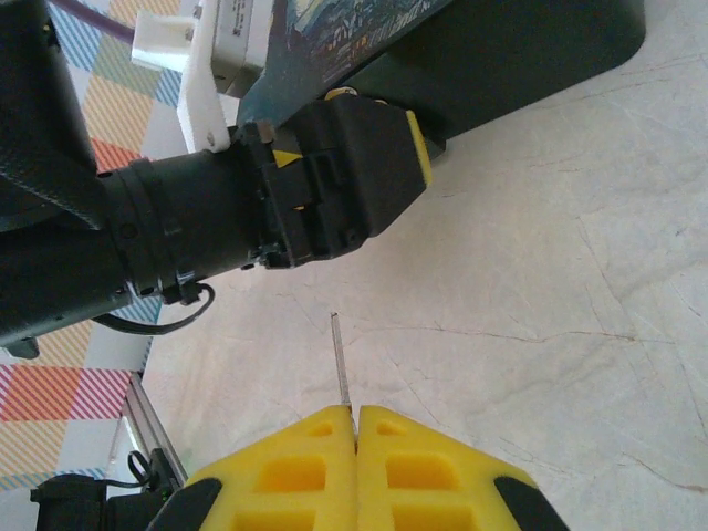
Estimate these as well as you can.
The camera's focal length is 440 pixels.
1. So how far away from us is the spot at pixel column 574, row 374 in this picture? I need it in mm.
Approx. 187 millimeters
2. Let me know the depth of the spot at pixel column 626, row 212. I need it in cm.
Approx. 18.3 centimeters
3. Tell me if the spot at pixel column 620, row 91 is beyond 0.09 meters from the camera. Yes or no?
Yes
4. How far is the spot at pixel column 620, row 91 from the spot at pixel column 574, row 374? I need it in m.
Approx. 0.129 meters
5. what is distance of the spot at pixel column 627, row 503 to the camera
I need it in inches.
Approx. 6.4 inches
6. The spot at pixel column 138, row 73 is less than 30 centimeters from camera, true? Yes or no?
No
